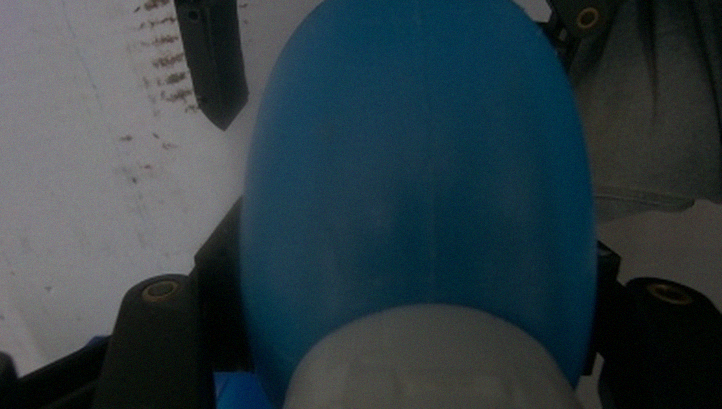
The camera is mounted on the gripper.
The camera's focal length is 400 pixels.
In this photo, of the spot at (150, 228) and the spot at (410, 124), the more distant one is the spot at (150, 228).
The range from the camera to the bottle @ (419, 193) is 0.065 meters.
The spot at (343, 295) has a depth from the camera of 0.066 meters.
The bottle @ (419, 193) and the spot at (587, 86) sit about 0.389 meters from each other.
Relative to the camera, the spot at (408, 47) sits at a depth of 0.069 meters.
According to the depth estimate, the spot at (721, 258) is 0.922 meters from the camera.
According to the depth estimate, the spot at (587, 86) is 0.379 meters from the camera.
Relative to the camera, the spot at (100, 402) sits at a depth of 0.050 meters.
